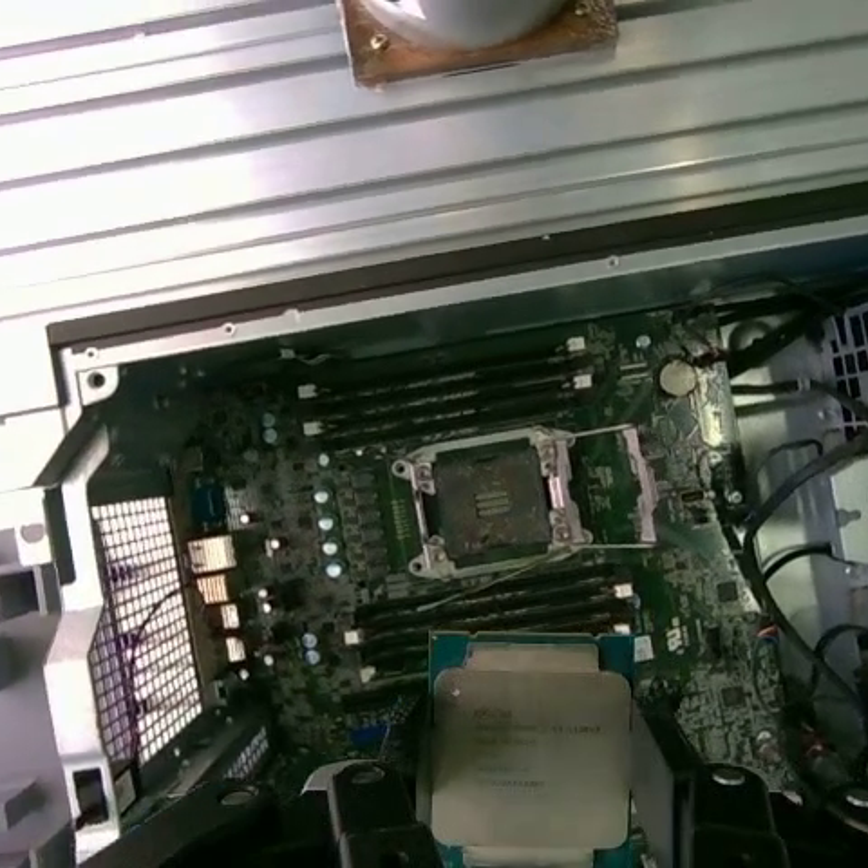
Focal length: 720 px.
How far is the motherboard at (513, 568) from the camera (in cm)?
39.1
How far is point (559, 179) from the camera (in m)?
0.43
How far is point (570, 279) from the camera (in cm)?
25.3
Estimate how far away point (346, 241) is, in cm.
42.6
